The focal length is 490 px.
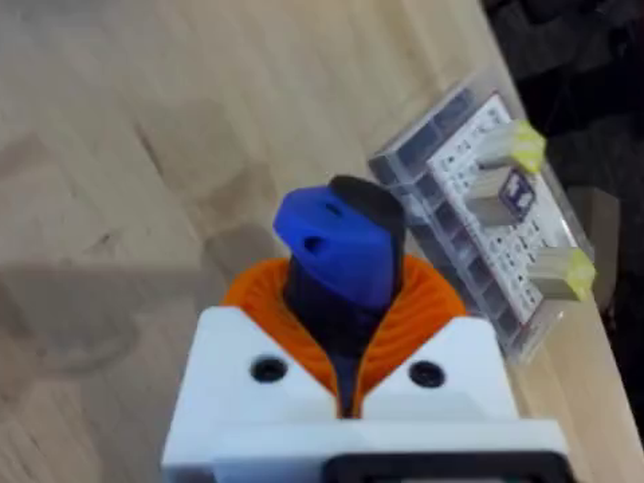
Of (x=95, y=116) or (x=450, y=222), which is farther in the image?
(x=450, y=222)

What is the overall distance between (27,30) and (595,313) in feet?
1.725

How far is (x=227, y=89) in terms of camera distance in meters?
0.294

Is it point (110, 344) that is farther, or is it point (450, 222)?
point (450, 222)

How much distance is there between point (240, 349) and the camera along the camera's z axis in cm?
14.7

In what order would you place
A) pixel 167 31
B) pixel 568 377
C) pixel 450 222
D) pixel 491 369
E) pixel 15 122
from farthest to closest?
pixel 568 377 > pixel 450 222 > pixel 167 31 > pixel 15 122 > pixel 491 369

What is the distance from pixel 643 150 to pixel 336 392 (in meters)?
2.766

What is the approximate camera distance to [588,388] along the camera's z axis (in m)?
0.484

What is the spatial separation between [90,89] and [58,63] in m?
0.018

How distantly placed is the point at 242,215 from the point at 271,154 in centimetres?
4.4

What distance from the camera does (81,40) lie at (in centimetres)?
25.4

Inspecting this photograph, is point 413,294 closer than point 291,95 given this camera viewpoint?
Yes

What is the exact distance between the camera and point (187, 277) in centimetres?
27.4

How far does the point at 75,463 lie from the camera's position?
24.2 centimetres

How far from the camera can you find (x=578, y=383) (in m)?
0.475

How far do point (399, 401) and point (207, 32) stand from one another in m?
0.247

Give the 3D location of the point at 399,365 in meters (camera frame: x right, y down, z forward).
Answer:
(0.023, 0.037, 0.148)

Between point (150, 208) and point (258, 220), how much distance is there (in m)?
0.063

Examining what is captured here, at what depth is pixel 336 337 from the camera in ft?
0.552

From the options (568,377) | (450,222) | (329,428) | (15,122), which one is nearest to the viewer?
(329,428)

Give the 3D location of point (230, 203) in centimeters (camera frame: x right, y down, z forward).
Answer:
(-5.4, -2.3, 29.0)

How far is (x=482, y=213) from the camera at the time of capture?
0.345 m

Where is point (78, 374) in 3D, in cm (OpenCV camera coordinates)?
(-11.9, 6.5, 24.4)
